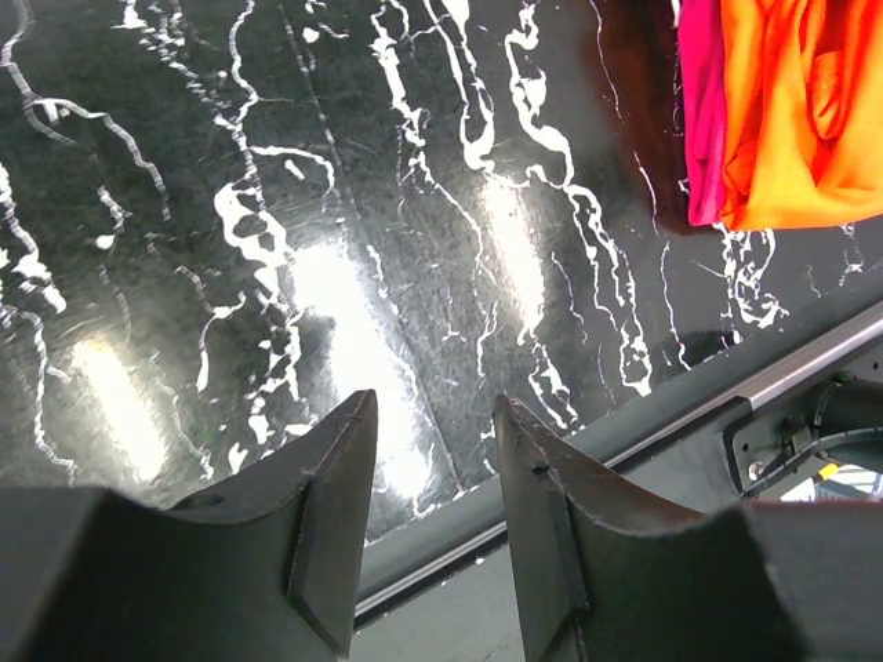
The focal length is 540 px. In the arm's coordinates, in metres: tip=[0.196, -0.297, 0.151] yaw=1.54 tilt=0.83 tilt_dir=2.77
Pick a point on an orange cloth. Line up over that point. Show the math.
Orange cloth: pixel (805, 58)
Spot straight below the gripper: (343, 347)
Gap right in the picture ≈ 0.226 m
Gap up in the picture ≈ 0.154 m
Picture right, in the arm's axes = (cos(yaw), sin(yaw)) = (cos(1.54), sin(1.54)) = (0.031, 1.000)
Picture up, in the arm's axes = (-sin(yaw), cos(yaw)) = (-1.000, 0.031)
Move = gap right · picture right + gap up · picture up = 0.226 · (0.031, 1.000) + 0.154 · (-1.000, 0.031) = (-0.147, 0.231) m
Goal = tip + move = (0.196, -0.297) + (-0.147, 0.231) = (0.049, -0.066) m
Distance to move = √((-0.147)² + 0.231²) = 0.274 m
Lined up to begin with (within 0.02 m)? 0.274 ≥ 0.02, so no
